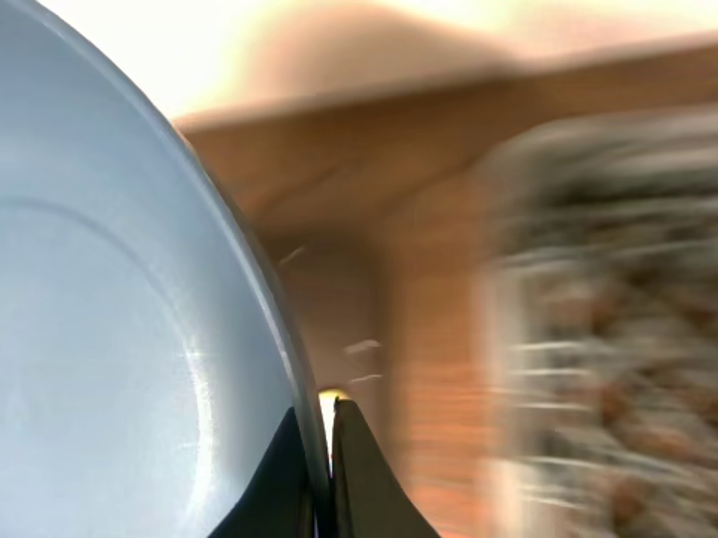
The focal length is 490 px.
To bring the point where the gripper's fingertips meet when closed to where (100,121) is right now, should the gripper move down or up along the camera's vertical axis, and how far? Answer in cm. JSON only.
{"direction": "up", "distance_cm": 7.5}

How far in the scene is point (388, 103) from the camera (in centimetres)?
38.7

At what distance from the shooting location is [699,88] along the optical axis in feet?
1.110

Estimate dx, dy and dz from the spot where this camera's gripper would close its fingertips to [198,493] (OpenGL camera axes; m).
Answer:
(-0.034, -0.027, -0.034)

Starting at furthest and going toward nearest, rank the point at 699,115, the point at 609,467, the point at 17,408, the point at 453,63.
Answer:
the point at 453,63
the point at 699,115
the point at 609,467
the point at 17,408

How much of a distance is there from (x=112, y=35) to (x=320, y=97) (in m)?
0.163

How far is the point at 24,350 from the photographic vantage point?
0.146m

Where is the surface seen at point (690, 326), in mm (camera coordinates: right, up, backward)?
(190, -33, -298)

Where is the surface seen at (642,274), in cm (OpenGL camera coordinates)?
(17.0, -0.3, -31.0)

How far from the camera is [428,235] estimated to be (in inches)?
13.83

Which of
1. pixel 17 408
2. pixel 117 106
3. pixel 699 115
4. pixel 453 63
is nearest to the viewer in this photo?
pixel 117 106

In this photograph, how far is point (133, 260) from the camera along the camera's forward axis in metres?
0.135

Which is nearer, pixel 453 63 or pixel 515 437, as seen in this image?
pixel 515 437

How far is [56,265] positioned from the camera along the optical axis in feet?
0.463

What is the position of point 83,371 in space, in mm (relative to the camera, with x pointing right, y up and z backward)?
(-85, -32, -142)

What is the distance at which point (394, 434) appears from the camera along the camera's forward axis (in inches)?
12.60

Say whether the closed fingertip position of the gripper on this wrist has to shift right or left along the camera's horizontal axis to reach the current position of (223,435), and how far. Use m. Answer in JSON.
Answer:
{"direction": "left", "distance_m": 0.027}

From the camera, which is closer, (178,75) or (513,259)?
(513,259)

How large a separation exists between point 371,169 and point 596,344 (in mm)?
192

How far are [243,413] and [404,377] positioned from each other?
0.704 ft

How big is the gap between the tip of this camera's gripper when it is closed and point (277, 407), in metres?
0.027

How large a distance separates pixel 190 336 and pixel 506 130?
29.9 centimetres

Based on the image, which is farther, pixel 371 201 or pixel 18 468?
pixel 371 201

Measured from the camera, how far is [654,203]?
31.8 cm

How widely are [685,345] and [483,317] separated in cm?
11.1

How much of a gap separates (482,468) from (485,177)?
0.194 m

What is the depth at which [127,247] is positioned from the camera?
0.443ft
